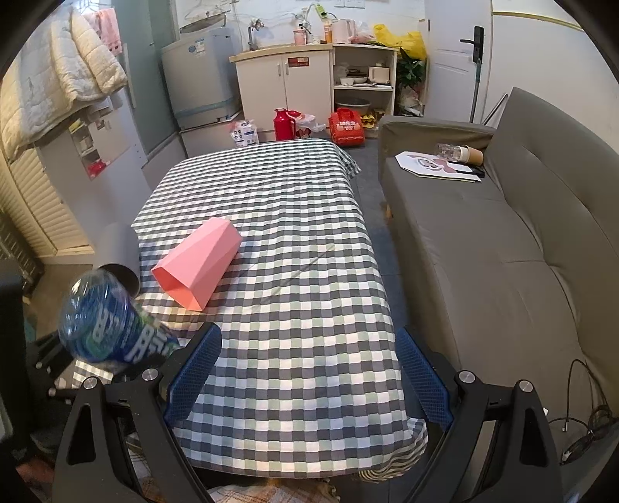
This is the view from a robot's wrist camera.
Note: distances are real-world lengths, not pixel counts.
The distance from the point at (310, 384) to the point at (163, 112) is 2.08 m.
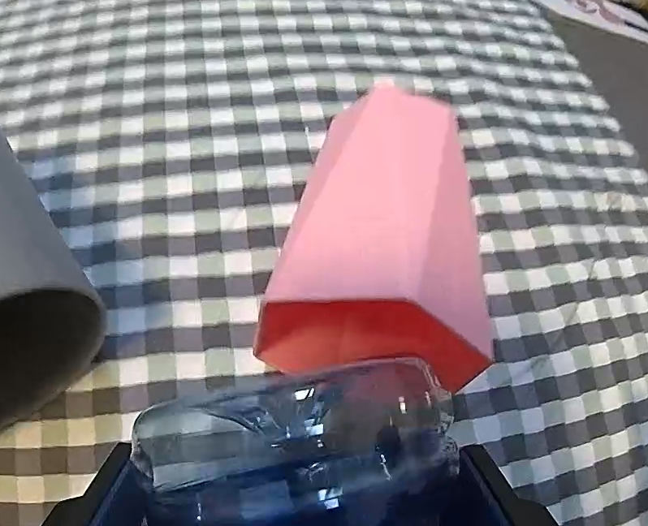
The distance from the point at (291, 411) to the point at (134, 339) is 0.10 m.
